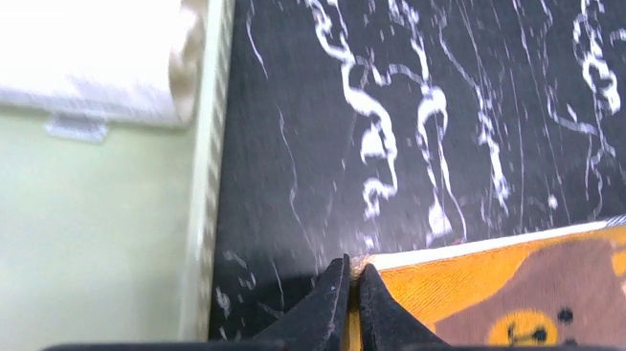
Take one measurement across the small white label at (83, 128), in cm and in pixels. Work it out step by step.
Physical size ≈ 3.0 cm
Edges: (47, 123), (106, 132)
Apparent size = √((106 - 47)² + (132 - 123)²) = 60 px
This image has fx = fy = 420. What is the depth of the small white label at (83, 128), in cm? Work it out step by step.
Depth = focal length · physical size / apparent size = 420 · 3.0 / 60 = 21.0 cm
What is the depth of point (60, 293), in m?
0.21
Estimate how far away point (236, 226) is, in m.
0.23
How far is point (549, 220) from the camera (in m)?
0.27
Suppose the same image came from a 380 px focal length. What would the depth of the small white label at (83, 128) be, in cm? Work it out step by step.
Depth = focal length · physical size / apparent size = 380 · 3.0 / 60 = 19.0 cm
